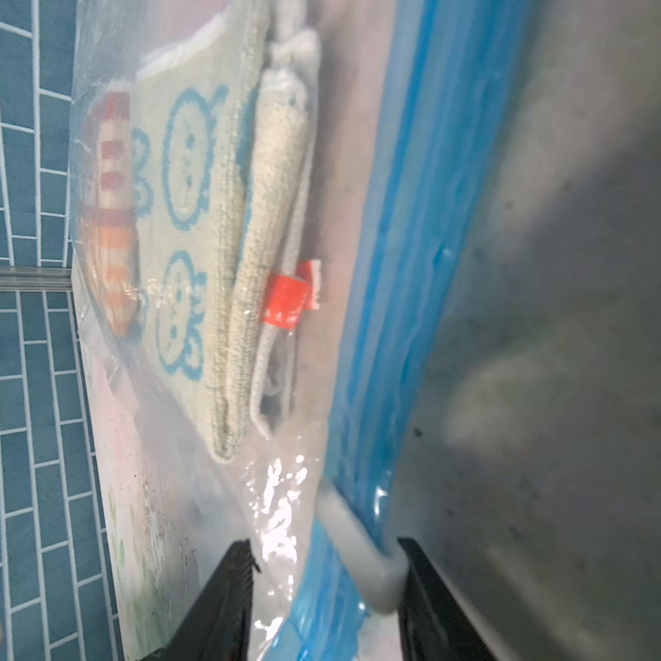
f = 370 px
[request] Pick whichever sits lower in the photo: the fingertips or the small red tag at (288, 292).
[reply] In the photo, the fingertips appear lower than the small red tag at (288, 292).
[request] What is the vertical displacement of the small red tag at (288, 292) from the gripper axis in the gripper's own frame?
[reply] Moving 1.9 in up aligns it.
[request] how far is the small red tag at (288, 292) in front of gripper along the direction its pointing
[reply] Around 2.0 in to go.
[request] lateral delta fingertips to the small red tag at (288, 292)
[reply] Probably 0.4 in to the left.
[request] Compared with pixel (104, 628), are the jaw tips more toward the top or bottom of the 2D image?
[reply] The jaw tips are nearer the top of the 2D image than pixel (104, 628).
